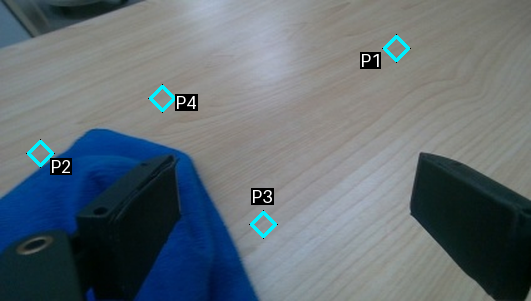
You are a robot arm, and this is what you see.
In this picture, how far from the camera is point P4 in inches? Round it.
It's about 10 inches away.
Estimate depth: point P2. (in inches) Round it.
I'd say 8 inches.
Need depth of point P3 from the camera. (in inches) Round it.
Looks like 7 inches.
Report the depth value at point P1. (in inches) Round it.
Its depth is about 11 inches.
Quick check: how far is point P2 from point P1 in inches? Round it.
Around 13 inches, point to point.
